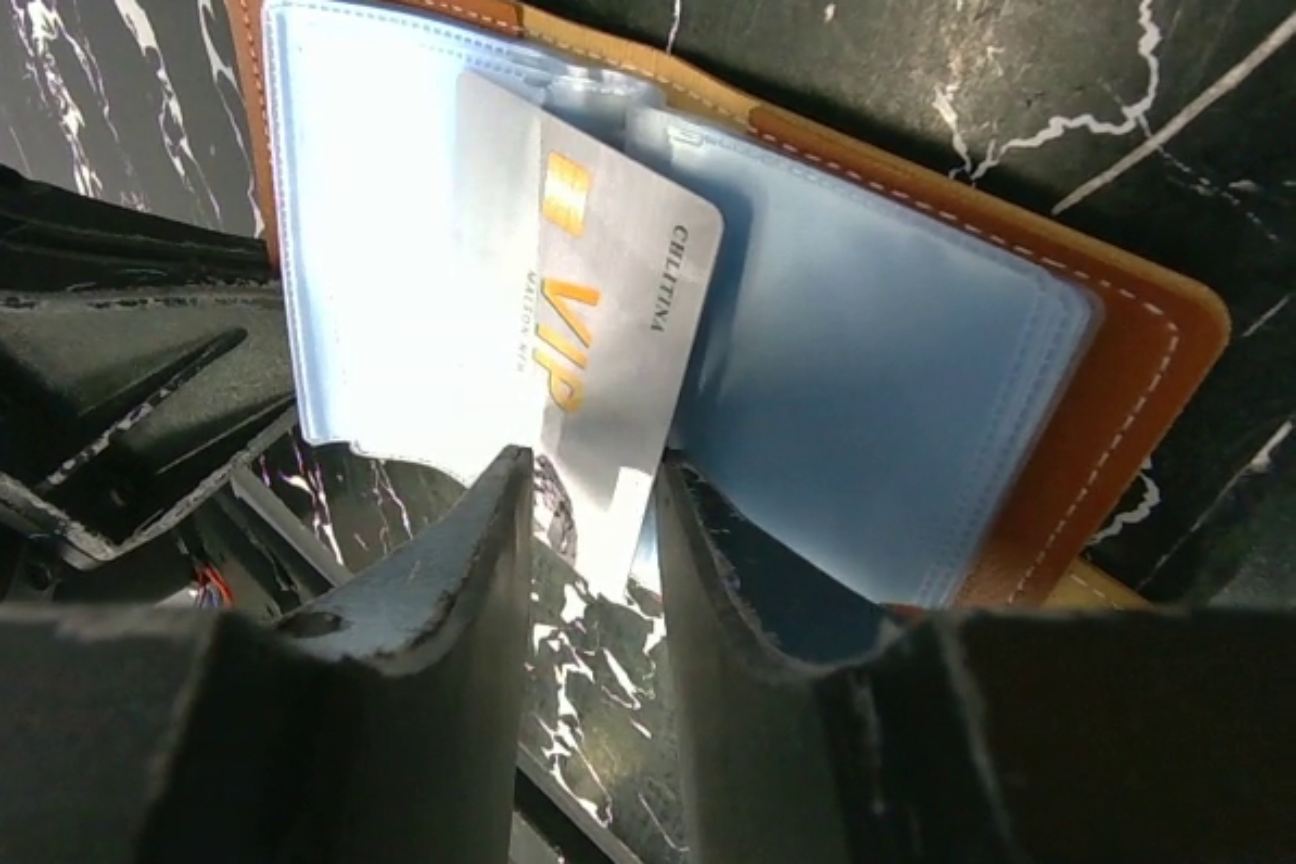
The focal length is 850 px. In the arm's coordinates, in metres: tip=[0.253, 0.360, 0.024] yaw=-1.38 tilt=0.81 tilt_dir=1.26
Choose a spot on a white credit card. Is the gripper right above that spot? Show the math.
White credit card: pixel (608, 307)
Going straight down, the gripper lands at: (599, 471)
Error right in the picture ≈ 0.004 m
Error up in the picture ≈ 0.034 m
Picture right, in the arm's axes = (cos(yaw), sin(yaw)) = (cos(-1.38), sin(-1.38)) = (0.190, -0.982)
Picture up, in the arm's axes = (-sin(yaw), cos(yaw)) = (0.982, 0.190)
Move = error right * picture right + error up * picture up = 0.004 * (0.190, -0.982) + 0.034 * (0.982, 0.190) = (0.034, 0.003) m
Goal = tip + move = (0.253, 0.360) + (0.034, 0.003) = (0.287, 0.363) m
Distance to move = sqrt(0.034^2 + 0.003^2) = 0.034 m
Lined up (within 0.02 m)? 0.034 >= 0.02, so no
